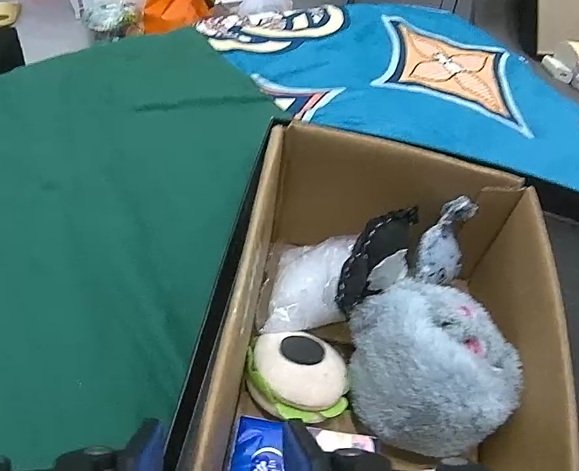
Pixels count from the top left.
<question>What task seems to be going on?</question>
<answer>Packing or unpacking a box of toys</answer>
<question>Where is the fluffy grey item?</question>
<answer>It is inside the cardboard box, to the right of the round cream and green toy.</answer>
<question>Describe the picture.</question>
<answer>An open cardboard box holding a fluffy grey plush, a round cream and green toy and other items sits beside green and blue patterned fabric.</answer>
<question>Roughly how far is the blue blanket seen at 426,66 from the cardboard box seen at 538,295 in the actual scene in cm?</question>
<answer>approximately 38.6 cm</answer>
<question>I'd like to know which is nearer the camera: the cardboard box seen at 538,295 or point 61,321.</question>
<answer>the cardboard box seen at 538,295</answer>
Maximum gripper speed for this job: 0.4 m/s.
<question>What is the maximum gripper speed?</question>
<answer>The maximum gripper speed is 0.4 m/s.</answer>
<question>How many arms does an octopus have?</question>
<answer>An octopus has eight arms.</answer>
